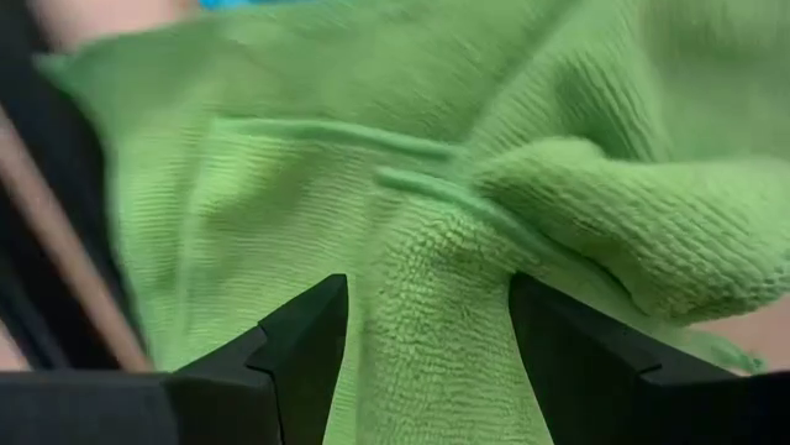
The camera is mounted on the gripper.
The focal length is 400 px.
sideways + vertical offset from gripper axis to the green towel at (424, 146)
(Unit: centimeters) Roughly is fine. Return JSON. Count right and down as positive.

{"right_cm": 0, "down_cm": -4}

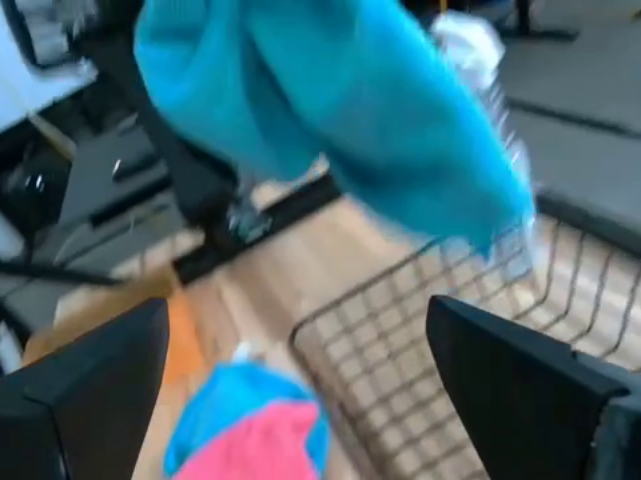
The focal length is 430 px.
sideways + vertical offset from gripper axis to the pink cloth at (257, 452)
(Unit: centimeters) Roughly is fine. Return JSON. Positive means right and down.

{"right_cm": -2, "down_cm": 26}

